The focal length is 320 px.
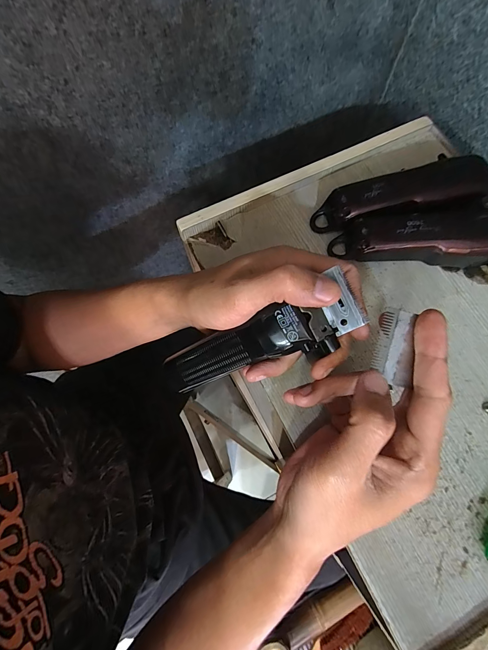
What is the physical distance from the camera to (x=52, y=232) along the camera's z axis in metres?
0.465

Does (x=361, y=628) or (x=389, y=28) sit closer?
(x=389, y=28)

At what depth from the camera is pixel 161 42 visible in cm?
32.1

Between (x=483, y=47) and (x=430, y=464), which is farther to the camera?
(x=483, y=47)

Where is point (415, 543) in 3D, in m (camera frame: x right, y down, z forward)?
(0.129, 0.164, 0.233)

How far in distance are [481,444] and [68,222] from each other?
0.549m

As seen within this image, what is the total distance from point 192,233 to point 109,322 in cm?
11.8

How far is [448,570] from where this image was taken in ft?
0.744

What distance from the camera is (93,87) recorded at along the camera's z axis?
332mm

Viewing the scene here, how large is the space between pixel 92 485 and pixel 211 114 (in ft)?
1.560

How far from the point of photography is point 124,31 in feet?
0.984

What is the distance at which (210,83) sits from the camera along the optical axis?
380 millimetres

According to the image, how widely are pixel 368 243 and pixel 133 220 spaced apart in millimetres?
395

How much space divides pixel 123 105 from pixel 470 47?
37.3 centimetres

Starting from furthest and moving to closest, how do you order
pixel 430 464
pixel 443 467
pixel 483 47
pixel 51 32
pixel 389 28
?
pixel 389 28 → pixel 483 47 → pixel 51 32 → pixel 443 467 → pixel 430 464

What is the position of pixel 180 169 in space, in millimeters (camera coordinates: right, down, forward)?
(-92, -229, 471)

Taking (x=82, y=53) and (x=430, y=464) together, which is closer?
(x=430, y=464)

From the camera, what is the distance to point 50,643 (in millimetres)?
236

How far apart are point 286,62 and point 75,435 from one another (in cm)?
52.3

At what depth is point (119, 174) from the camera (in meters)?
0.436

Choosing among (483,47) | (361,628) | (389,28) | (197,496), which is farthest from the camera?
(361,628)

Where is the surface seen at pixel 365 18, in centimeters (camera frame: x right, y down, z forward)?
(15.5, -38.8, 39.8)

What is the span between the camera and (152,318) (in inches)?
11.28
